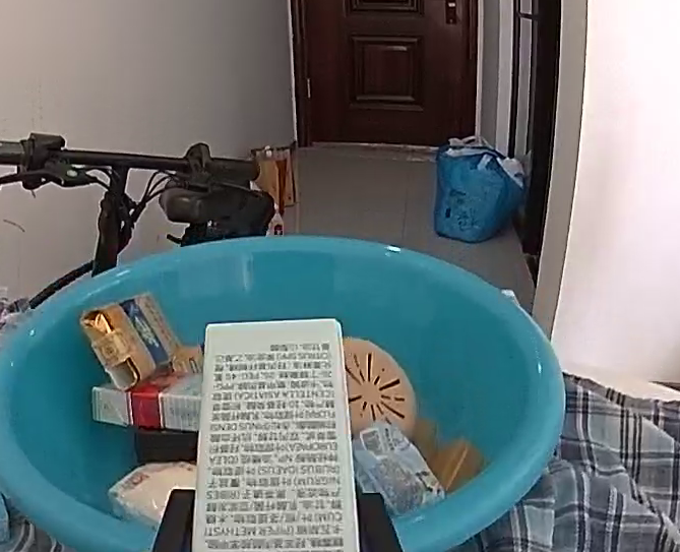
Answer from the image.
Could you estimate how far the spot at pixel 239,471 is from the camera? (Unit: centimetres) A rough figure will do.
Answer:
Approximately 11 centimetres
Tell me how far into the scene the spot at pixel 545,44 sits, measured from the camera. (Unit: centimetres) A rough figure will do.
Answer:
Approximately 230 centimetres
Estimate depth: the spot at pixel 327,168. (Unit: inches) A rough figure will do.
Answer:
Approximately 151 inches
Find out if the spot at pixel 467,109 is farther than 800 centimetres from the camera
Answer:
No
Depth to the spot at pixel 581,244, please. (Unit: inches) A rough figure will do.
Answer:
Approximately 61 inches
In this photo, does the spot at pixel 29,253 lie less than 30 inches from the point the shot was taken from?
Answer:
No
